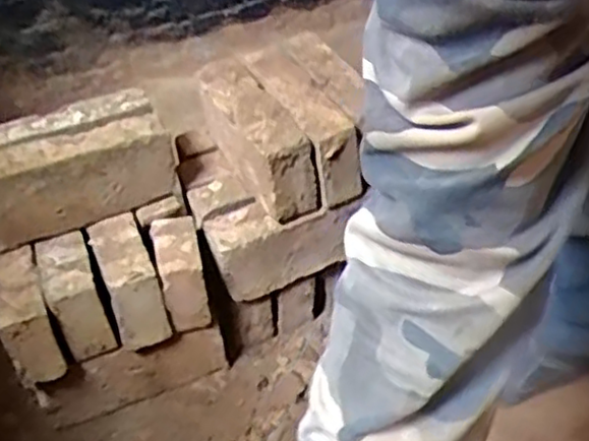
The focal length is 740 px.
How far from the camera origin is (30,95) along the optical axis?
2.072m

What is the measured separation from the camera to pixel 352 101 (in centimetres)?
93.4

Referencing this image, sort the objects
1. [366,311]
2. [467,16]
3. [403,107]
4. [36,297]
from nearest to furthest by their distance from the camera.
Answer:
[467,16] → [403,107] → [366,311] → [36,297]

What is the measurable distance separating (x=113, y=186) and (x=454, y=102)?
2.386 feet

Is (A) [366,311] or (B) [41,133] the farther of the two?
(B) [41,133]

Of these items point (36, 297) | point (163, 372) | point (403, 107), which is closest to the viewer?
point (403, 107)

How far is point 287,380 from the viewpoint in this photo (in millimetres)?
1011

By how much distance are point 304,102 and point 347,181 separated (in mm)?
118

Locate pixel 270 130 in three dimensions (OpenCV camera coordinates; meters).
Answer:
(-0.029, -0.109, 0.896)

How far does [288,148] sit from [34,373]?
41.1 centimetres

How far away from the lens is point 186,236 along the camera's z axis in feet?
3.131

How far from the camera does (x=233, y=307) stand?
1.024 metres

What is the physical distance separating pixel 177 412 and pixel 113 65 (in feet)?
3.896

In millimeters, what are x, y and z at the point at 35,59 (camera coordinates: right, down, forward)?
(-615, -383, 1776)

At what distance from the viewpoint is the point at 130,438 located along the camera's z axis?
0.977m

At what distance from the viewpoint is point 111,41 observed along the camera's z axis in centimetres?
191.8

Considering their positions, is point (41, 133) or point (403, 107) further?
point (41, 133)

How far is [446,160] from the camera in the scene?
0.309 metres

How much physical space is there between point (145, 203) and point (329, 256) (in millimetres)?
262

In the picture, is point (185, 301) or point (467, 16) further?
point (185, 301)

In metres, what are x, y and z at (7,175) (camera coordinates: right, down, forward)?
(-0.343, -0.054, 0.898)

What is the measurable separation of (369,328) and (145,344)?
623 mm

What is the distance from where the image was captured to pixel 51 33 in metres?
1.812
